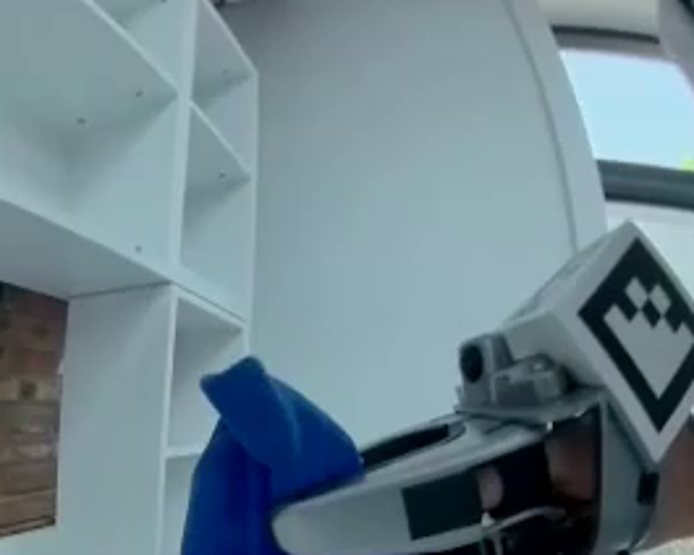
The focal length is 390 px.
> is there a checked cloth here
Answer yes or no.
No
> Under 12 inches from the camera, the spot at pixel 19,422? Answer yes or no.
No
